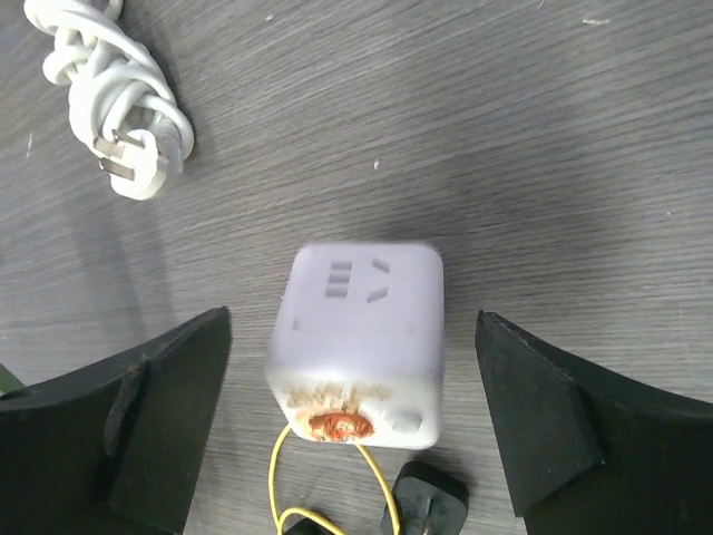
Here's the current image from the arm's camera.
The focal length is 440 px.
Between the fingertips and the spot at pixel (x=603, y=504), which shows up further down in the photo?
the spot at pixel (x=603, y=504)
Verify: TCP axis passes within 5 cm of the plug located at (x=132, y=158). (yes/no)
no
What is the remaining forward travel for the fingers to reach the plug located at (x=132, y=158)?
9.6 cm
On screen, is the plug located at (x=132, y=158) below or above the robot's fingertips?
above
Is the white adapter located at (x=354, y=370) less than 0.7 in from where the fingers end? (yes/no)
no
